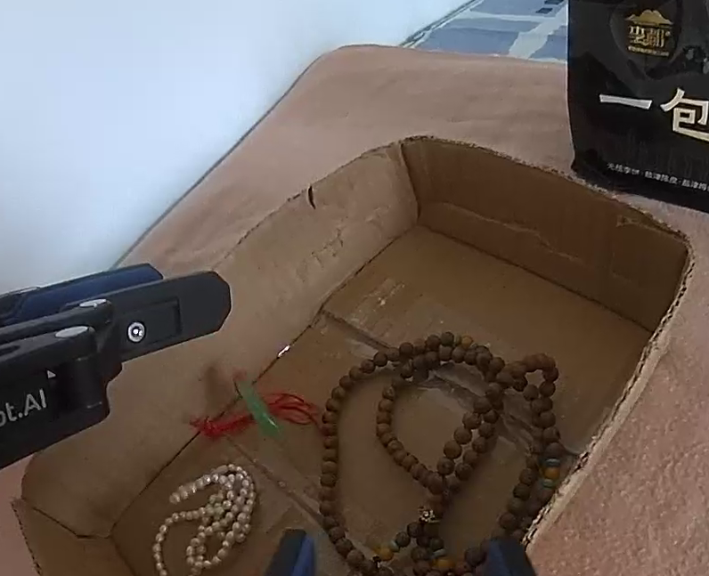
distance from camera to pixel (x=631, y=361) in centimetres? Reply in plain English.
I'd say 21.9 cm.
What distance is pixel (x=209, y=458) from the camera at in centimetres? Reply in plain English.
It's roughly 24.4 cm from the lens.
Would pixel (x=647, y=565) be more than 30 cm from the camera in this shot? Reply YES or NO.
NO.
As seen in the photo, which lies farther from the camera: pixel (x=373, y=253) or pixel (x=682, y=236)? Reply in plain English.
The more distant is pixel (x=373, y=253).
What's the distance to pixel (x=197, y=411) from the camera position in centimetres? Reply in plain English.
It's roughly 25.4 cm from the lens.
How far does pixel (x=373, y=253) sit from pixel (x=682, y=236) in centimetres? Reply in plain English.
Looks like 16.6 cm.
camera to pixel (x=619, y=283) distance pls
I need it in centimetres. Reply in plain English.
It's 22.8 cm away.
